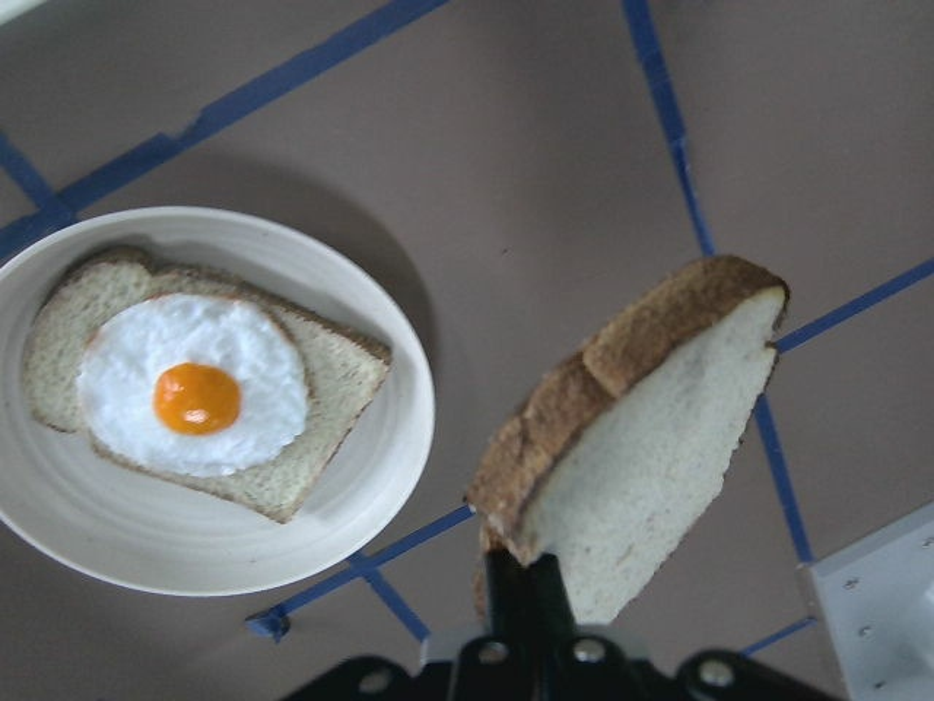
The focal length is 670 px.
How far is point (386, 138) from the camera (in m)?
0.279
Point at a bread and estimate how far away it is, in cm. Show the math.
Pixel: (604, 468)
Opposite edges: (526, 564), (762, 269)
Apparent size = √((762 - 526)² + (564 - 269)²) = 378 px
True size ≈ 9.1 cm
Distance from the camera = focal length × true size / apparent size = 670 × 9.1 / 378 = 16.1 cm
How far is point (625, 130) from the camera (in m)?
0.298
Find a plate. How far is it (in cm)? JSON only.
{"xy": [137, 532], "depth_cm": 33.0}
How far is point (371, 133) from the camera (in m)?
0.277
